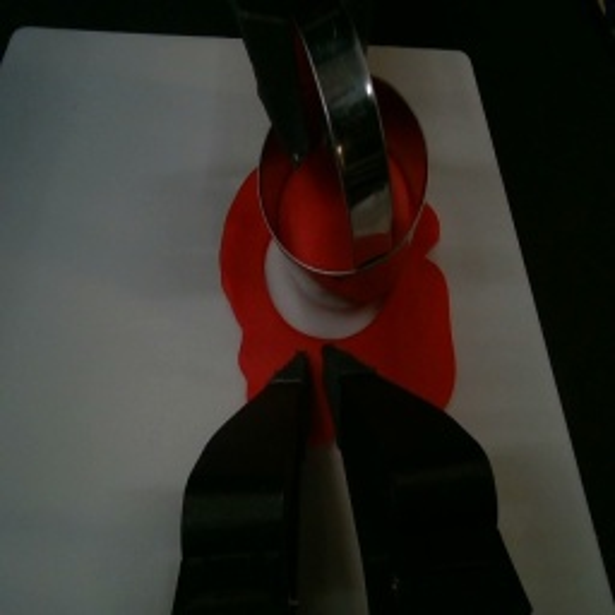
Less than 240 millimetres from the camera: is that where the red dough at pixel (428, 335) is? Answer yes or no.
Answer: Yes.
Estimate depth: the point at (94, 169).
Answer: 18.2 centimetres from the camera.
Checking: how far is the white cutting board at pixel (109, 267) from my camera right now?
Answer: I'd say 16.3 centimetres.
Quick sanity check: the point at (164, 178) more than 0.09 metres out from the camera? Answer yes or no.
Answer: Yes.
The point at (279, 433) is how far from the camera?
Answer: The point at (279, 433) sits about 8.8 centimetres away.
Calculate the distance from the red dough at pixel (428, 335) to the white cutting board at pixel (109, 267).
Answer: About 13.7 centimetres apart.
